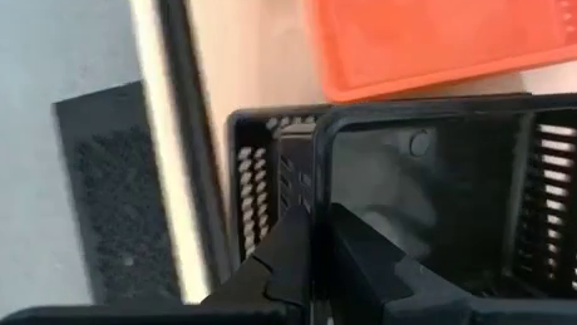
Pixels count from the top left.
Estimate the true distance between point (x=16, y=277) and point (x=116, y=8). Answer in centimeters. 91.7 cm
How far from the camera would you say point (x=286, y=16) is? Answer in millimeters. 271 mm
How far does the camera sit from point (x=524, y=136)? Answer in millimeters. 195 mm
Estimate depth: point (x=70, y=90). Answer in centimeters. 124.1 cm
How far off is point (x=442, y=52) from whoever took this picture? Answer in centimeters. 24.9 cm
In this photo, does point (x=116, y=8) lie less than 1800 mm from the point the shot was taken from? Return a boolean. True
